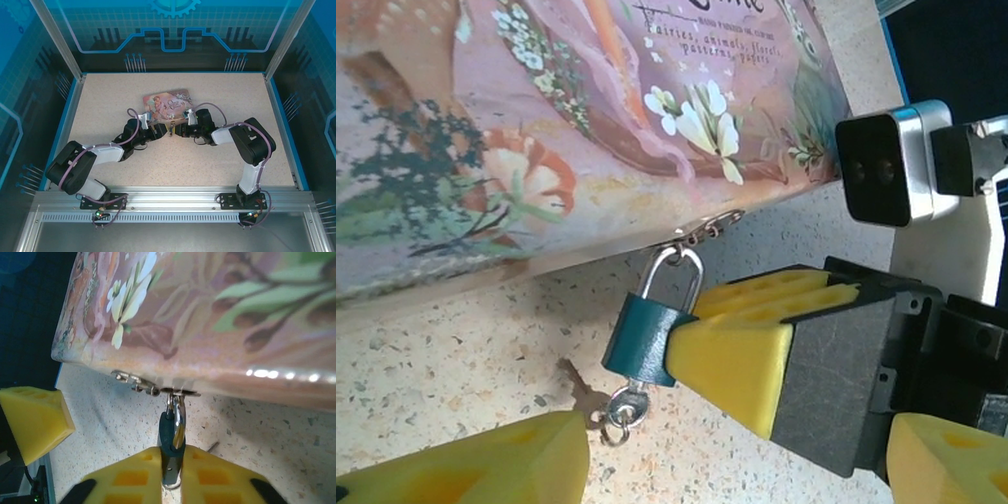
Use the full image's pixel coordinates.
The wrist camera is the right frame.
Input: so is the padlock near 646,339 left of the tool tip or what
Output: Yes
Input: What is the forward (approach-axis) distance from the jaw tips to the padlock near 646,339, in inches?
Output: Approximately 2.2 in
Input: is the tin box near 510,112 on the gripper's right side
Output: No
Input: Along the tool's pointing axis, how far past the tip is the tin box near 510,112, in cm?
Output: Approximately 2.7 cm
